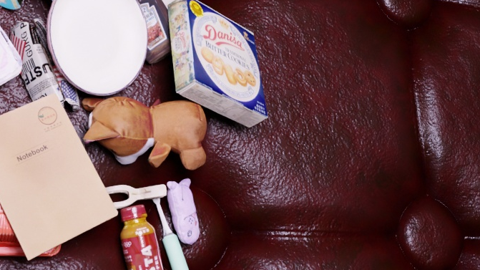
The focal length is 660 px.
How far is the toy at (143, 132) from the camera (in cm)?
105.3
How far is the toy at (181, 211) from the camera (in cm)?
107.0
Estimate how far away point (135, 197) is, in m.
1.015
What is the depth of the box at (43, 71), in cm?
105.3
